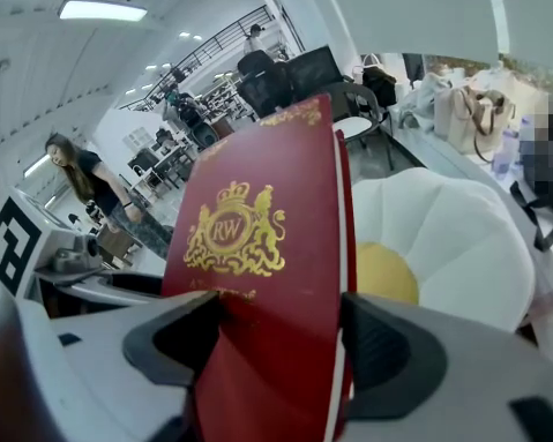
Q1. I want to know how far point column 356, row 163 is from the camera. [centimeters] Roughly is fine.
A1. 134 centimeters

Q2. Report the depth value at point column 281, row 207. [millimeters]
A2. 110 millimeters

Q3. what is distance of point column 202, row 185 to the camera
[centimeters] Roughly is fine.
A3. 14 centimeters

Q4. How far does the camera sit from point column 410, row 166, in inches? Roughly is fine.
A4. 41 inches

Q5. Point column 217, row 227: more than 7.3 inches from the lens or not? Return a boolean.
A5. false

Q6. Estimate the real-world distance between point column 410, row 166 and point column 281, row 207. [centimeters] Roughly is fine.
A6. 139 centimeters

